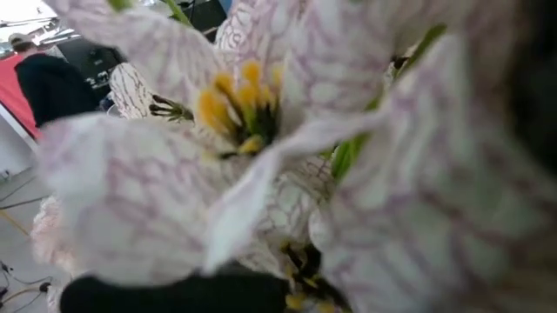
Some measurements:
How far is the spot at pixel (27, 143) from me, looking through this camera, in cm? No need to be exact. 437 centimetres
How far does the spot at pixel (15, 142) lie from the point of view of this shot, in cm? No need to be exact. 430 centimetres
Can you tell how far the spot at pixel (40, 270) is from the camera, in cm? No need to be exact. 212 centimetres
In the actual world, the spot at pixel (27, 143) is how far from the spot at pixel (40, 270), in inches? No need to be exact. 130 inches
